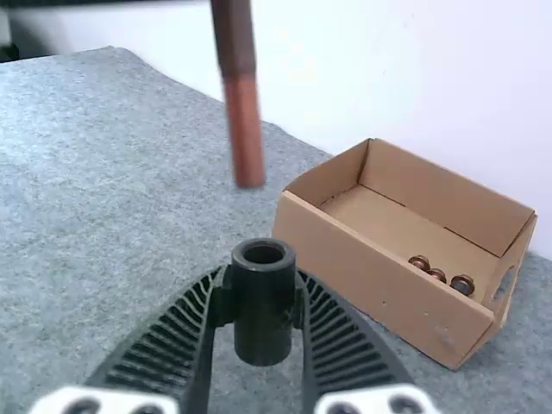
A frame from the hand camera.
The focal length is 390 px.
the spot at (262, 64) range from camera (cm): 56.9
the spot at (523, 199) depth (from camera) (cm): 45.3
the spot at (124, 120) range from camera (cm): 52.6
farther target (the spot at (329, 390), the spot at (136, 81)): spot at (136, 81)
the spot at (329, 390) ↔ the spot at (523, 199) distance (cm): 46.1
true distance the spot at (31, 116) to the spot at (136, 81) (cm): 19.2
